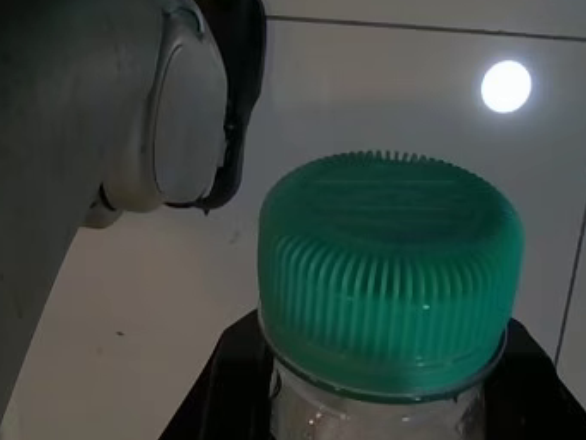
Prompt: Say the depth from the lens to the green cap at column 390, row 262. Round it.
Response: The estimated depth of the green cap at column 390, row 262 from the camera is 3 in.

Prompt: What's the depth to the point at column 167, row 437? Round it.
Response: In camera coordinates, the point at column 167, row 437 has a depth of 3 in.

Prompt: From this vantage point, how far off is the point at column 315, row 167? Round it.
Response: As far as I can tell, the point at column 315, row 167 is 3 in from the camera.

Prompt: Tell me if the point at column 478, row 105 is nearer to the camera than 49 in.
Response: yes

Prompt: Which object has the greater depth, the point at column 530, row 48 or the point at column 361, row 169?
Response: Of the point at column 530, row 48 and the point at column 361, row 169, the one sitting further away is the point at column 530, row 48.

